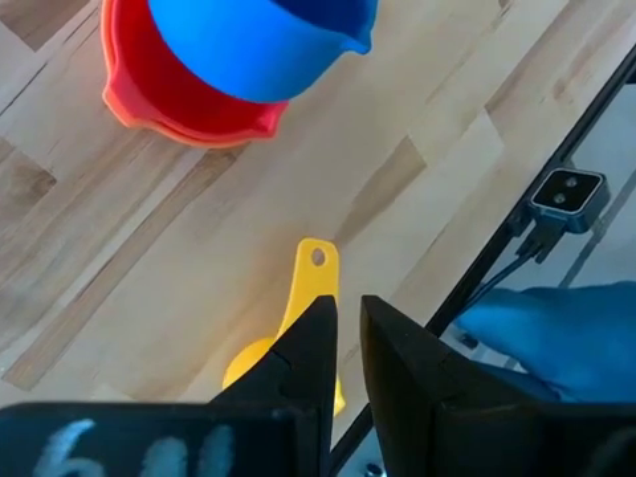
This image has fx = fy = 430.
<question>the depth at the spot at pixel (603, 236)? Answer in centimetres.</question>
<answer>210.4</answer>
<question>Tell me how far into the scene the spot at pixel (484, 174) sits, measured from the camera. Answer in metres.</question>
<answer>0.355</answer>
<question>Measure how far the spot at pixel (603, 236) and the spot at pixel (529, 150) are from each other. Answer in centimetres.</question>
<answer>211.4</answer>
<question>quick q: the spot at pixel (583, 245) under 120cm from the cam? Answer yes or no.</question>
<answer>No</answer>
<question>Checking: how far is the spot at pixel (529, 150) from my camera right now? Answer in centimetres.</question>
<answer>37.6</answer>
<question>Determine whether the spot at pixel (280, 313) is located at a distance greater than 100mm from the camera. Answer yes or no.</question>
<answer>Yes</answer>
